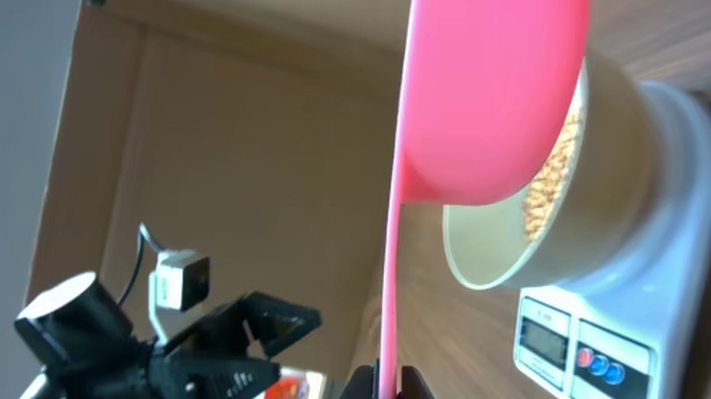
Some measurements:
i need the depth for the spot at (613, 81)
Answer in mm. No need to be exact. Format: JSON
Answer: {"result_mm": 228}
Can you measure the spot at (456, 297) to the spot at (613, 81) in mm? No need to be exact. Format: JSON
Answer: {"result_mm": 377}
Which of the spot at (211, 234) and the spot at (690, 225) is at the front, depth-wise? Format: JSON
Answer: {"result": "spot at (690, 225)"}
distance from camera to the spot at (704, 125) in mm? No need to be exact. Format: JSON
Answer: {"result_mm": 236}
Work out whether the spot at (456, 297) or the spot at (451, 62) is the more distant one. Format: JSON
Answer: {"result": "spot at (456, 297)"}
From the camera, how far is the spot at (47, 221) in mm? No need to be exact. Format: JSON
Answer: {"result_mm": 1016}
